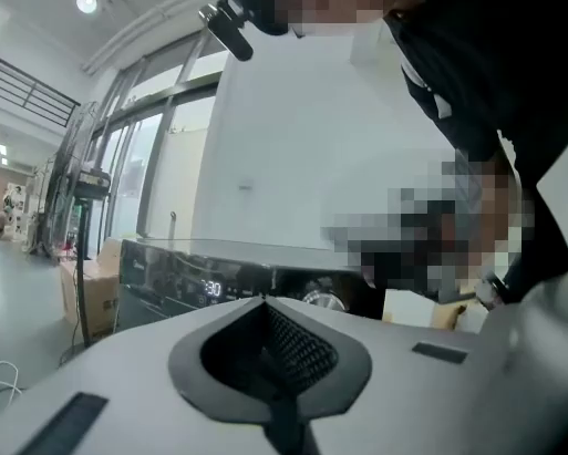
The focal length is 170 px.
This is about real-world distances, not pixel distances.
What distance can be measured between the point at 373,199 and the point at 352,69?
3.787ft

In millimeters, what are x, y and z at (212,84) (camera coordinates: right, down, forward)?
(-761, -1583, 1371)

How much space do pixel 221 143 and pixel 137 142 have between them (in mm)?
1552

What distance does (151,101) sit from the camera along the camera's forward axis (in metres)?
1.460

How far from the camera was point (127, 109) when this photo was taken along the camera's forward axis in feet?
4.916

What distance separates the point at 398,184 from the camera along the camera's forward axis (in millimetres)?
983

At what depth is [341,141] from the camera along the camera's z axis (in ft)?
3.359

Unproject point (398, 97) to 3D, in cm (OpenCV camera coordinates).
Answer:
(94.8, -100.0, 100.2)

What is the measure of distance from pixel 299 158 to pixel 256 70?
100.4 centimetres

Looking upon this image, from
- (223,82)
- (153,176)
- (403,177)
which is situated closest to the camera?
(403,177)

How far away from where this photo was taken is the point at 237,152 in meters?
1.083

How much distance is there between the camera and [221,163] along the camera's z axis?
42.80 inches

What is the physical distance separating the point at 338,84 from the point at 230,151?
1007 mm

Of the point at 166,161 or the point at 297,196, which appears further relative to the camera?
the point at 166,161

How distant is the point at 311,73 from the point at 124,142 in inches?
96.90

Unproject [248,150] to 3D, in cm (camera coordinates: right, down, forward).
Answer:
(-24.0, -54.2, 107.6)

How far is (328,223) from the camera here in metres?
1.010

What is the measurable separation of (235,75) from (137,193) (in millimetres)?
1614

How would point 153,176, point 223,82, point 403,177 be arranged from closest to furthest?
point 403,177 < point 223,82 < point 153,176

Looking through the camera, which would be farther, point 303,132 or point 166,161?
point 166,161

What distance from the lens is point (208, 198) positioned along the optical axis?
1.081 metres

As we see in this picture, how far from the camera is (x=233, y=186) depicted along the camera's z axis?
1.070 metres
